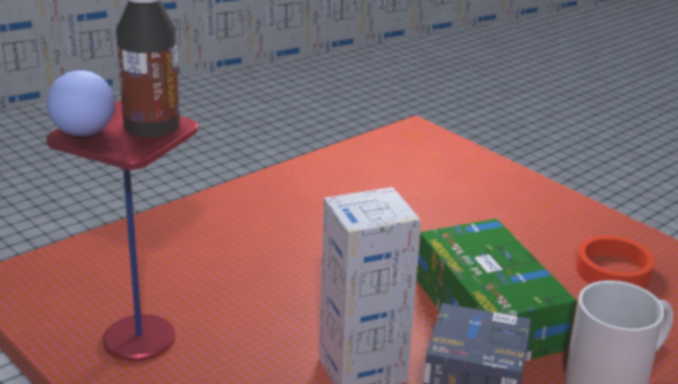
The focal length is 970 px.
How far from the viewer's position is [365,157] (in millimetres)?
1427

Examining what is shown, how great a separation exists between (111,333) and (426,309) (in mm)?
341

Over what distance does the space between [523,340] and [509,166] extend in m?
0.535

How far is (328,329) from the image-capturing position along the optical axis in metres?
0.976

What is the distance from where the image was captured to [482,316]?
952 millimetres

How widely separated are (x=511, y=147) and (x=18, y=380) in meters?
1.577

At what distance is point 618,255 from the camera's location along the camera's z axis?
3.970ft

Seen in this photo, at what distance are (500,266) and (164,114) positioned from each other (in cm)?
40.3

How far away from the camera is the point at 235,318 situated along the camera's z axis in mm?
1078

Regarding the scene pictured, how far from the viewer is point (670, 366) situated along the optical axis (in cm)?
102.2

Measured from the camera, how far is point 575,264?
3.908 feet

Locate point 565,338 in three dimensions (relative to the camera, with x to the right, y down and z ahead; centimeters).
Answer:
(24.2, 15.7, 103.0)

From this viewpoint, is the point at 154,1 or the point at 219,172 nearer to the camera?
the point at 154,1

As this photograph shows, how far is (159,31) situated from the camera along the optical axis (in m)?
0.869

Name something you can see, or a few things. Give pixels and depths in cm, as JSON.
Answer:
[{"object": "box", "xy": [368, 289], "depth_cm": 91.4}]

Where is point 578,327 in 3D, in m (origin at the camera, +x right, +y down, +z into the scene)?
(0.237, 0.135, 0.953)
